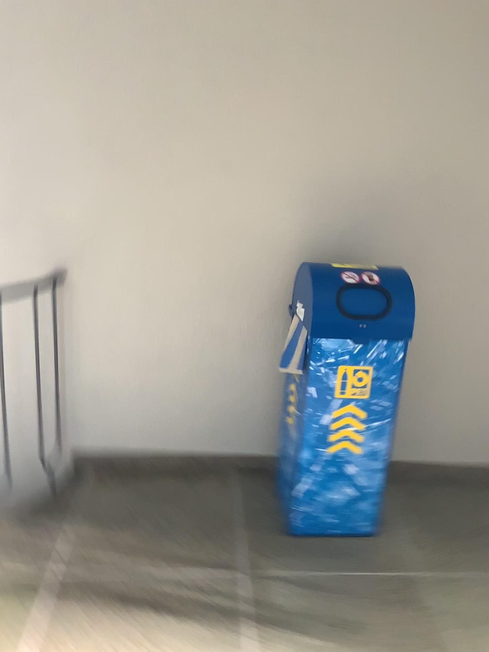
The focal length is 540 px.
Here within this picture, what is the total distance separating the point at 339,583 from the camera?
77.0 inches

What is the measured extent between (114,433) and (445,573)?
1.52 meters

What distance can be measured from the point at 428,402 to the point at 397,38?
1.60 meters

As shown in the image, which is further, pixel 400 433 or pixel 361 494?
pixel 400 433

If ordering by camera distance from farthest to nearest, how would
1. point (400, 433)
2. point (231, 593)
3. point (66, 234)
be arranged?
point (400, 433)
point (66, 234)
point (231, 593)

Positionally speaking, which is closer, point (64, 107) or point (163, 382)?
point (64, 107)

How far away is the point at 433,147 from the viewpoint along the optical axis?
229 centimetres

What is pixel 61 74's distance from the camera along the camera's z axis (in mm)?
2107

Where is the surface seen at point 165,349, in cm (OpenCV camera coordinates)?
(-36, 11, 246)

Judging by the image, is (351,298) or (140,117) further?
(140,117)

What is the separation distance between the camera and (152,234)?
2311 mm

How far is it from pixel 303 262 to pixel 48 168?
112 cm

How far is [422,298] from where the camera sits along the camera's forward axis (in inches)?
97.3

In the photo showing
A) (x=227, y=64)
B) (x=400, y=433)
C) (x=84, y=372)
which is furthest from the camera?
(x=400, y=433)

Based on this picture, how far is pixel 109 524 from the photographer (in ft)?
7.26

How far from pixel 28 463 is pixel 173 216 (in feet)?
4.42

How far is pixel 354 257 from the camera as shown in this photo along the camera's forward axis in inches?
94.5

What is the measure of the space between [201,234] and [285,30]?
86 centimetres

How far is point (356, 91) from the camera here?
2201 mm

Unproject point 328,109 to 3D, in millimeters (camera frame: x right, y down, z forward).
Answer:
(337, -872, 2215)

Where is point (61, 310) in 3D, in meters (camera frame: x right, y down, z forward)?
(-0.80, -0.06, 2.38)

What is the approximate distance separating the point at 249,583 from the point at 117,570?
0.48 metres

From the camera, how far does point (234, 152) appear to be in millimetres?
2238
